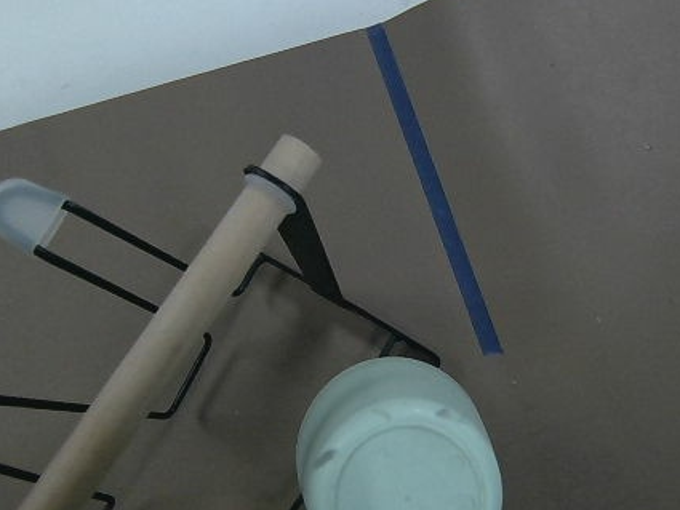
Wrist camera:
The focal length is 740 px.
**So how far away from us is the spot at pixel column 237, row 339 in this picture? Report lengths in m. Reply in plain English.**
From where the picture was taken, the spot at pixel column 237, row 339 is about 0.385 m away.

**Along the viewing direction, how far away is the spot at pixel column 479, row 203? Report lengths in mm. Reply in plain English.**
The distance from the camera to the spot at pixel column 479, row 203 is 398 mm.

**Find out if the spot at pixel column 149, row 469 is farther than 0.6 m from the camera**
nope

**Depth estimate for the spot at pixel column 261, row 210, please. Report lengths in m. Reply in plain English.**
In this image, the depth of the spot at pixel column 261, row 210 is roughly 0.212 m.

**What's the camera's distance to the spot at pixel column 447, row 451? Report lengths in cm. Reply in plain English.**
The spot at pixel column 447, row 451 sits 21.4 cm from the camera.

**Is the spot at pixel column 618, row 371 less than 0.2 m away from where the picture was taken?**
nope

